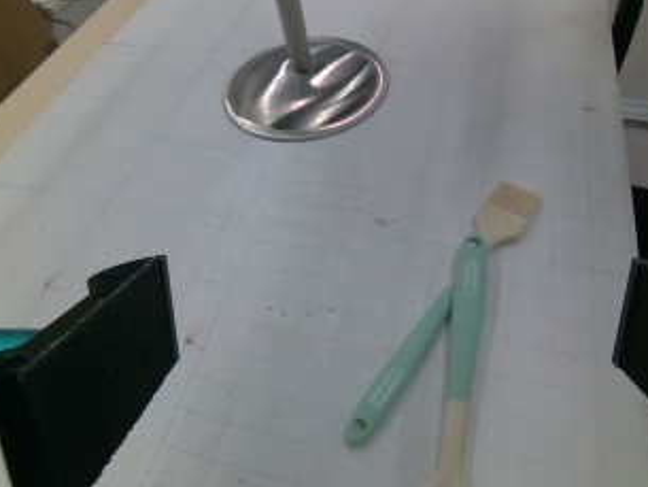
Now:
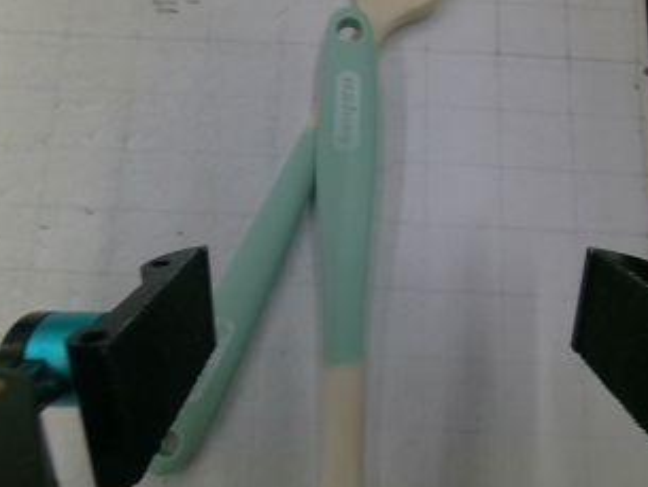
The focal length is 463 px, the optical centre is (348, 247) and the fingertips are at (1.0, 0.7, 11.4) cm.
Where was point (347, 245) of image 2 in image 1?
[465, 343]
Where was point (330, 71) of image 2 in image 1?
[462, 260]
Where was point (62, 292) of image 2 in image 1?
[312, 346]
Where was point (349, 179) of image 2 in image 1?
[469, 311]
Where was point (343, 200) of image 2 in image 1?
[464, 321]
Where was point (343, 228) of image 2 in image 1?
[463, 334]
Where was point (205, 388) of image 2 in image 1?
[382, 402]
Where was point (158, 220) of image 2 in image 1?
[366, 318]
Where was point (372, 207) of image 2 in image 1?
[480, 326]
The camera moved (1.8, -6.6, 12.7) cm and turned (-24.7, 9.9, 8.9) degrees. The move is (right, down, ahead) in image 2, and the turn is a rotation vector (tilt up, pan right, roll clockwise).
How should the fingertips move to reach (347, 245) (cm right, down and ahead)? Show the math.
Match in image 1: (465, 343)
Lens distortion: small
With the camera's turn undone = (465, 343) rotated by (24.7, -9.9, -8.9) degrees = (380, 128)
Parallax in y = 128 − 245 = -117 px
Pixels from centre = 128 − 247 = -119 px
Depth = (focal length × move down − pixels from centre × move ahead) ÷ parallax = (463 × (-6.6) − (-119) × 12.7) ÷ (-117) = (-3055.8 − (-1511.3)) ÷ (-117) = -1544.5 ÷ (-117) = 13.2 cm
Right of the camera = (x − centre x) × depth ÷ focal length = (347 − 348) × 13.2 ÷ 463 = 0.0 cm
Down from the camera = (y − centre y) × depth ÷ focal length = (245 − 247) × 13.2 ÷ 463 = -0.1 cm
From the fingertips = (right, down, depth) − fingertips = (0.0, -0.1, 13.2) − (1.0, 0.7, 11.4) = (-1.0, -0.8, 1.8) cm
Between the fingers? no
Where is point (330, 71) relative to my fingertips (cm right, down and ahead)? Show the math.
Match in image 1: (462, 260)
Lens distortion: small
With the camera's turn undone = (462, 260) rotated by (24.7, -9.9, -8.9) degrees = (370, 39)
Parallax in x = 370 − 330 = 40 px
Pixels from centre = 370 − 348 = 22 px
Depth = (focal length × move right − pixels from centre × move ahead) ÷ parallax = (463 × 1.8 − 22 × 12.7) ÷ 40 = (833.4 − 279.4) ÷ 40 = 554 ÷ 40 = 13.8 cm
Right of the camera = (x − centre x) × depth ÷ focal length = (330 − 348) × 13.8 ÷ 463 = -0.5 cm
Down from the camera = (y − centre y) × depth ÷ focal length = (71 − 247) × 13.8 ÷ 463 = -5.2 cm
From the fingertips = (right, down, depth) − fingertips = (-0.5, -5.2, 13.8) − (1.0, 0.7, 11.4) = (-1.5, -5.9, 2.4) cm
Between the fingers? no
